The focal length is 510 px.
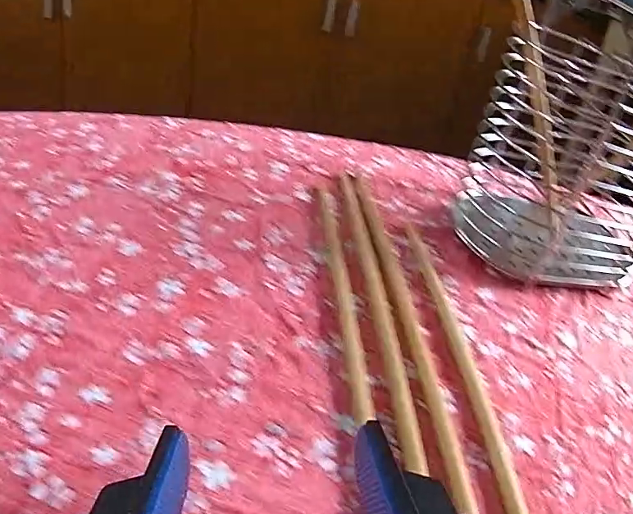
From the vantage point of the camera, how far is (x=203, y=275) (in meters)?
0.23

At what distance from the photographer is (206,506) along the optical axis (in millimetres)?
148

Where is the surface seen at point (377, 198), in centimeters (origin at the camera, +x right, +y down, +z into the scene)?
(3.9, -3.7, 31.8)

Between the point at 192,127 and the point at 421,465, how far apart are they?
279 mm

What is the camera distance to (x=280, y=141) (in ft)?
1.17

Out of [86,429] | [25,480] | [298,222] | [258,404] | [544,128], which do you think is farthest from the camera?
[298,222]

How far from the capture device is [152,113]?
1.39 m

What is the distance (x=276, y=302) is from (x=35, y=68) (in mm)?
1406

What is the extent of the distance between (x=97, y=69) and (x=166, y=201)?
4.064ft

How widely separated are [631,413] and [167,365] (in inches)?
8.98

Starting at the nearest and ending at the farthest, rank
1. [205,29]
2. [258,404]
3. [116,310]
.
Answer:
[258,404] < [116,310] < [205,29]

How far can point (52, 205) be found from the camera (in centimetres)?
25.5

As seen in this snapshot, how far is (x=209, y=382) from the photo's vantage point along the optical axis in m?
0.19

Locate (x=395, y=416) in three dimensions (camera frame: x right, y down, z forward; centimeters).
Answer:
(3.2, 6.2, 19.0)

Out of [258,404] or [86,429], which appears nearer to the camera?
[86,429]

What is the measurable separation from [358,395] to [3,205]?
219mm

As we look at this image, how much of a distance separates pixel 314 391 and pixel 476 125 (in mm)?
1456

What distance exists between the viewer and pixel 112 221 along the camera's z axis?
9.95 inches

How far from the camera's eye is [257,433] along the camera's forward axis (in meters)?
0.17

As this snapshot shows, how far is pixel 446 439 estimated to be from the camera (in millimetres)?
181

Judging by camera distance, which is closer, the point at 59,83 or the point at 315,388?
the point at 315,388

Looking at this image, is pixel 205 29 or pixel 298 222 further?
pixel 205 29

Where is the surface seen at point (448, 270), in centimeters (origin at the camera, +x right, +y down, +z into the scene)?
(7.4, 0.6, 27.6)
